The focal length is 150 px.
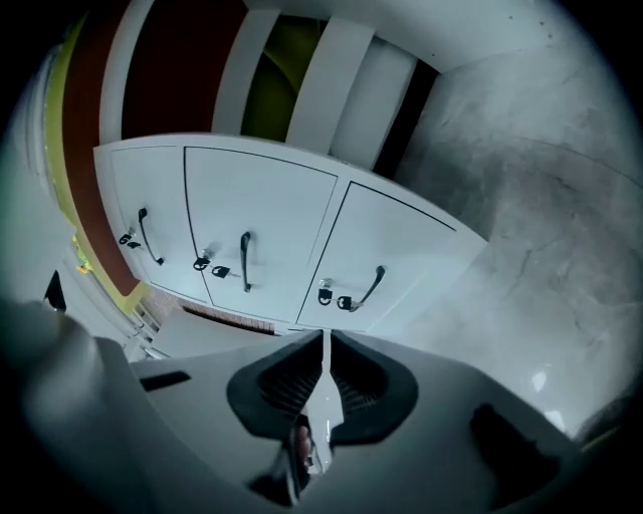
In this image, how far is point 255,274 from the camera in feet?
0.723

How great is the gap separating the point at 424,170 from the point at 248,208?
0.509m

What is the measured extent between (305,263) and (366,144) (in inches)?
21.49

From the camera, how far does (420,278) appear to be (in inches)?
9.01

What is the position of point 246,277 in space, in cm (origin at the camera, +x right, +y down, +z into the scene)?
(-11.4, 2.8, 20.7)

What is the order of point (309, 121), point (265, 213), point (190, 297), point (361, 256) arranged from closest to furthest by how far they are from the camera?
point (265, 213) → point (361, 256) → point (190, 297) → point (309, 121)

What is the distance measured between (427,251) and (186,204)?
334 mm

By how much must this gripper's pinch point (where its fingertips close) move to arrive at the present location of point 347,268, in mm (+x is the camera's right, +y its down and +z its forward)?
(39, -38, 107)

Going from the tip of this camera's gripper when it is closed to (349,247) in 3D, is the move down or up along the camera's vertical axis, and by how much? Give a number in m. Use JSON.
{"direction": "up", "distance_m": 0.067}

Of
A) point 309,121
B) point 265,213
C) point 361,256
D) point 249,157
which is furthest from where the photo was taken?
point 309,121

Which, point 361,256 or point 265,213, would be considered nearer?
point 265,213

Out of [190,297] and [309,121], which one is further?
[309,121]

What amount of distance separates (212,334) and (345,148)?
5.894 feet

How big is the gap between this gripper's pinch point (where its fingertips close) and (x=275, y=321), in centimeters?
24.3

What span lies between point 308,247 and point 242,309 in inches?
8.46

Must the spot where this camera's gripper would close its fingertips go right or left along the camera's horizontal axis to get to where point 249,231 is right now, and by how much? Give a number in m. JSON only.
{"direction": "left", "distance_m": 0.086}

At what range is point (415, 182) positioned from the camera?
1.398ft

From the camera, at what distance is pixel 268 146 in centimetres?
11.9

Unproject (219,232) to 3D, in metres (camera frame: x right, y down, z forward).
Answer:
(-0.137, -0.034, 0.174)

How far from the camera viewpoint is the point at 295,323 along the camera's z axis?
1.023 feet

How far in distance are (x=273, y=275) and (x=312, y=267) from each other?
62 millimetres

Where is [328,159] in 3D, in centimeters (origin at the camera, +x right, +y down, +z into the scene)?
(0.3, -9.5, 13.0)

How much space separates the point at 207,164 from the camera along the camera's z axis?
123 mm

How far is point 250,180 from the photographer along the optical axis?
139mm

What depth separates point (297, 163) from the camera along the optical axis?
0.429 ft

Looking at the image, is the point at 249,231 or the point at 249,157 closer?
the point at 249,157

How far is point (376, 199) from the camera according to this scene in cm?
15.4
